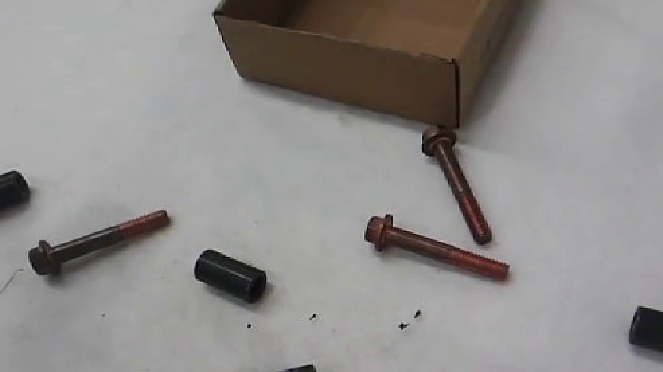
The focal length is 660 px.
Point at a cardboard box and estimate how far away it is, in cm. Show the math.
Position in the image: (405, 35)
Edge pixels: (227, 48), (496, 48)
Size in pixels = 496 - 227 = 269 px
Physical size ≈ 15.9 cm
Distance = focal length × physical size / size in pixels = 660 × 15.9 / 269 = 39.0 cm
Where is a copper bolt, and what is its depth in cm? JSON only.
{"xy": [46, 258], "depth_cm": 35.5}
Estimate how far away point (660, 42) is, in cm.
38.6
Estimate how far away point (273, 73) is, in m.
0.401
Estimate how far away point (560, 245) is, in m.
0.332
